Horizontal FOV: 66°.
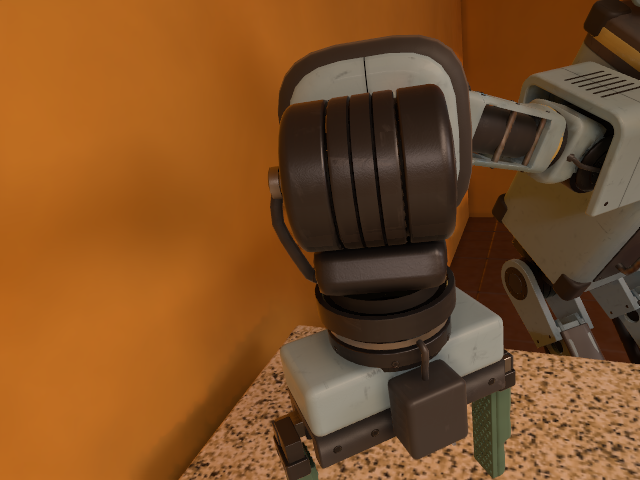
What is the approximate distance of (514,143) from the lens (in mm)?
588

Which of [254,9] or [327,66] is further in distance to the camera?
[254,9]

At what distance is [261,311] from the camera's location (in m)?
0.939

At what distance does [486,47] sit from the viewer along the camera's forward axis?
278.7 cm

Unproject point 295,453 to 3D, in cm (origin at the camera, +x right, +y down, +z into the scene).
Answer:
(-1.2, 10.8, 25.1)

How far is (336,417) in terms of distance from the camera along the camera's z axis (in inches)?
9.25

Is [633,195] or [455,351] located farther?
[633,195]

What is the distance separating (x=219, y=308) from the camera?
0.819 metres

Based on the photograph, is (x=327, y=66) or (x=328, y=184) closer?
(x=328, y=184)

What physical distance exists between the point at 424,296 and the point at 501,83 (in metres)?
2.938

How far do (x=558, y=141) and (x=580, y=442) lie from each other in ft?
1.172

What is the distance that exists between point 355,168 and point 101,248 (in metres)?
0.495

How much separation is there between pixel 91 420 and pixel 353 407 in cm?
48.1

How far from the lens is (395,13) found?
5.424 ft

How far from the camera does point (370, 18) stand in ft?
4.707

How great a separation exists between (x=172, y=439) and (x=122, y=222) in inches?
13.02

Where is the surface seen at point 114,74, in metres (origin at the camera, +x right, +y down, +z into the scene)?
(-0.253, -0.204, 0.610)

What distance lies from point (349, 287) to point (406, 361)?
0.044 metres

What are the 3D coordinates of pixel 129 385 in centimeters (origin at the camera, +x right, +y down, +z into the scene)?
(-24.9, 19.0, 64.7)

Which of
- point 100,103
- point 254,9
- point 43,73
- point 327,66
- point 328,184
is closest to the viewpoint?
point 328,184

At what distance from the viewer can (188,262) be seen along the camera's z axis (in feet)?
2.446

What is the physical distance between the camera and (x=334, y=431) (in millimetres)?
240

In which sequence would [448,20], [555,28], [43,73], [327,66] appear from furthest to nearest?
[555,28], [448,20], [43,73], [327,66]
